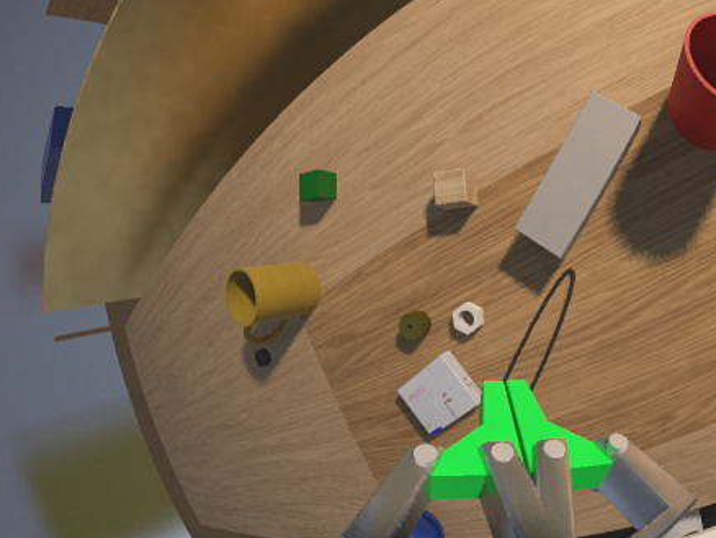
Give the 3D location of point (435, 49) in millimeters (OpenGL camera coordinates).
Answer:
(74, 240, -357)

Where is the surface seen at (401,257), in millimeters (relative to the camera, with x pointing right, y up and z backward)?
(45, 12, -394)

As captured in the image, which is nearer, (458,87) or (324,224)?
(458,87)

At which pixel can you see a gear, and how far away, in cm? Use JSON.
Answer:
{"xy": [414, 324], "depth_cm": 36.3}

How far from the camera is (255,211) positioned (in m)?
0.54

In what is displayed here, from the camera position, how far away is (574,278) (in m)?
0.28

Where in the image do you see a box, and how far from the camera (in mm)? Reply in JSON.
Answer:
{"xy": [440, 393], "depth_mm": 349}

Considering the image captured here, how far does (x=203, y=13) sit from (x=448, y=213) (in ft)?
1.29

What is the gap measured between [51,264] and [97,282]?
19.7 centimetres

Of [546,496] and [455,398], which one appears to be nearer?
[546,496]

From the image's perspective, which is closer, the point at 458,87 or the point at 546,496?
the point at 546,496

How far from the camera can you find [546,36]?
0.28m

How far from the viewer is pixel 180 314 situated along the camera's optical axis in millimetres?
729

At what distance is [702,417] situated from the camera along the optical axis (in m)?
0.21

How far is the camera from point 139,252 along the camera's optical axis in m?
0.86

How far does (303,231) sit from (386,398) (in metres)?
0.23

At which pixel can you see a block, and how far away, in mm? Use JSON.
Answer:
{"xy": [579, 175], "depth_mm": 248}

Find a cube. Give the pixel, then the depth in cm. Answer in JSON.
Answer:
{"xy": [455, 188], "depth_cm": 32.0}

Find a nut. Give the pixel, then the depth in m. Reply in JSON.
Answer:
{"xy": [461, 322], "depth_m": 0.347}

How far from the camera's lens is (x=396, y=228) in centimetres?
39.7

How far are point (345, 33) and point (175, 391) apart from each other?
2.656 feet

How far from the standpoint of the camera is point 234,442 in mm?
646
